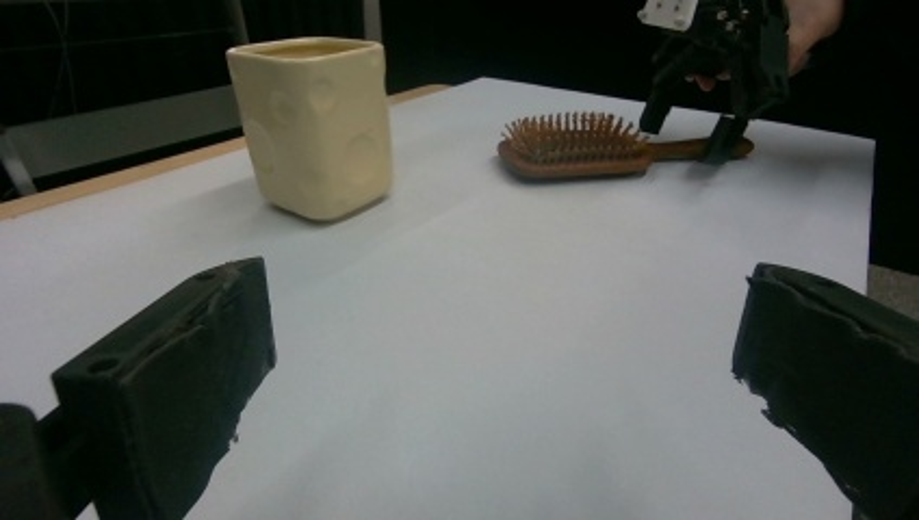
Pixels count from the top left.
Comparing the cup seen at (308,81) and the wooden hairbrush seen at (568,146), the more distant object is the wooden hairbrush.
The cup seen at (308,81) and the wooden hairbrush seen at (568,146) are 8.8 inches apart.
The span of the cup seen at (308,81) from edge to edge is 3.9 inches.
